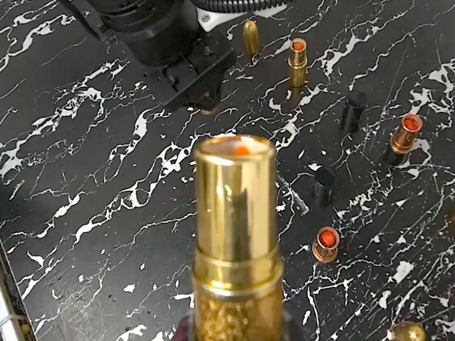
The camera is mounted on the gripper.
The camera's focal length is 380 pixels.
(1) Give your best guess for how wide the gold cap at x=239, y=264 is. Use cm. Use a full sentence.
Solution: A grasp on the gold cap at x=239, y=264 requires a jaw opening of about 1.5 centimetres.
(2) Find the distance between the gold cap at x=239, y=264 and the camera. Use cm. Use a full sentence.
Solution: The gold cap at x=239, y=264 has a depth from the camera of 6.9 centimetres.
